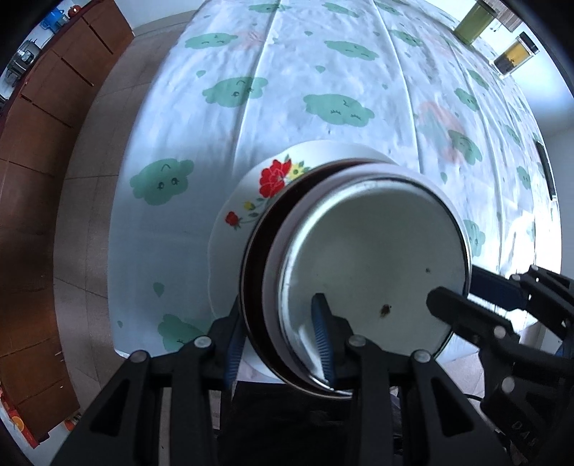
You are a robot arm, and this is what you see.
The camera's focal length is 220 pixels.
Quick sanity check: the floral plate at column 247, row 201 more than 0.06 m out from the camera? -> Yes.
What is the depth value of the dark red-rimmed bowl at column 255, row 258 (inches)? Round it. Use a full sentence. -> The dark red-rimmed bowl at column 255, row 258 is at a depth of 4 in.
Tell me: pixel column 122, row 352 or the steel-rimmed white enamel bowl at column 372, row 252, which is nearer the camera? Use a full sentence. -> From the camera's viewpoint, the closer of pixel column 122, row 352 and the steel-rimmed white enamel bowl at column 372, row 252 is the steel-rimmed white enamel bowl at column 372, row 252.
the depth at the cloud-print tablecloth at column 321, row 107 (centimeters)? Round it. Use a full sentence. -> The distance between the lens and the cloud-print tablecloth at column 321, row 107 is 18 cm.
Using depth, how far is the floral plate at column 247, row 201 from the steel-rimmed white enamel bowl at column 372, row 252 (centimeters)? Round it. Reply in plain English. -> Straight-line distance, the floral plate at column 247, row 201 to the steel-rimmed white enamel bowl at column 372, row 252: 9 cm.
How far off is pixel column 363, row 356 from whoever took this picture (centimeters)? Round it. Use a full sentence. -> The camera is separated from pixel column 363, row 356 by 7 cm.
